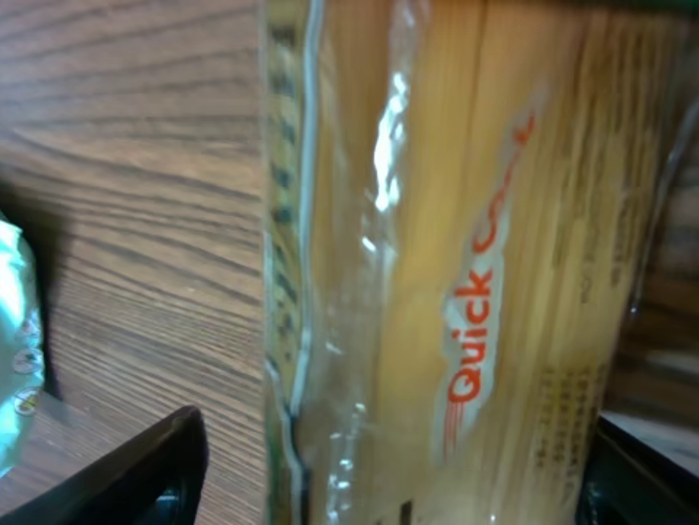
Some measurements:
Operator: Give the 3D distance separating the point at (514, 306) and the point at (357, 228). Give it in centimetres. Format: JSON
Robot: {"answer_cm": 2.3}
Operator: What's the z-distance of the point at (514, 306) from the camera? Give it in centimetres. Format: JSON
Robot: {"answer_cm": 6.1}
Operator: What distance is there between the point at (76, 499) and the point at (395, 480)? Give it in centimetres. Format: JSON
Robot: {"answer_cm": 4.1}
